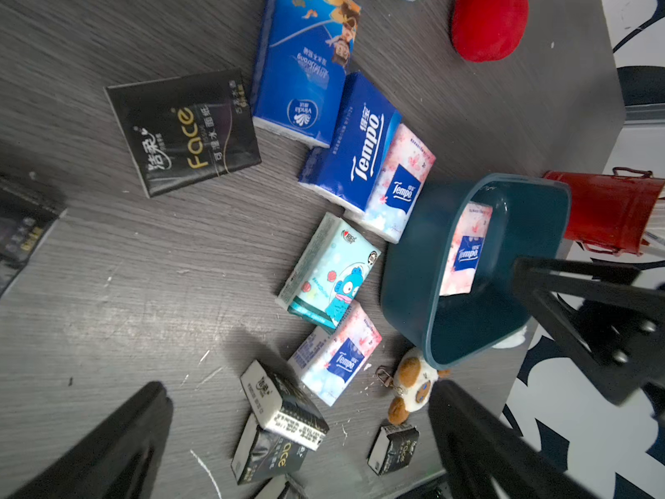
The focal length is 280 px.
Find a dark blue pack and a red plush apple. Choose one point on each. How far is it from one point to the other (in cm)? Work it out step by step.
Dark blue pack: at (341, 169), depth ≈ 18.1 cm
Red plush apple: at (488, 28), depth ≈ 22.1 cm
Difference across the image ≈ 16.8 cm
Depth difference = 22.1 - 18.1 = 4.0 cm
Distance = sqrt(difference across the image^2 + depth difference^2) = sqrt(16.8^2 + 4.0^2) = 17.3 cm
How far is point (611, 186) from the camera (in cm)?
35.5
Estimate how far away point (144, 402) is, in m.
0.087
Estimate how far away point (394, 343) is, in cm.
31.4
